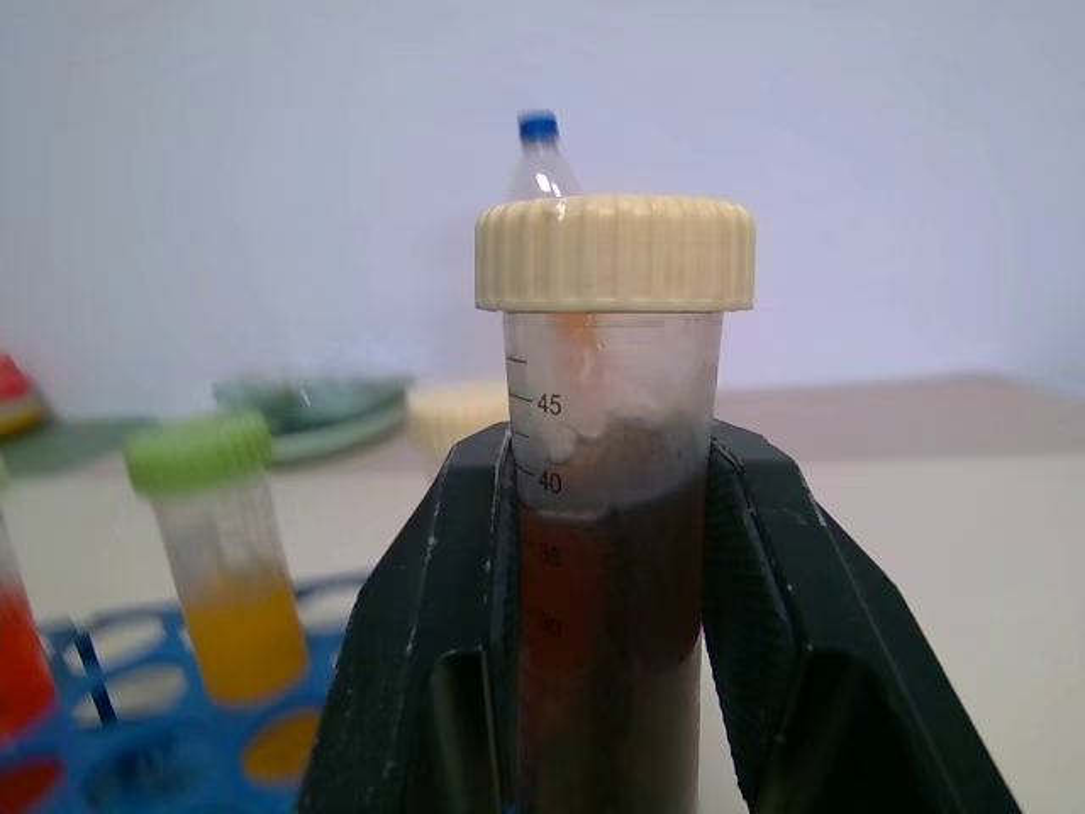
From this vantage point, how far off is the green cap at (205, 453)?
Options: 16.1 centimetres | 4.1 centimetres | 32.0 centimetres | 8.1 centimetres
16.1 centimetres
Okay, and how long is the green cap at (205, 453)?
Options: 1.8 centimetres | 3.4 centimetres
3.4 centimetres
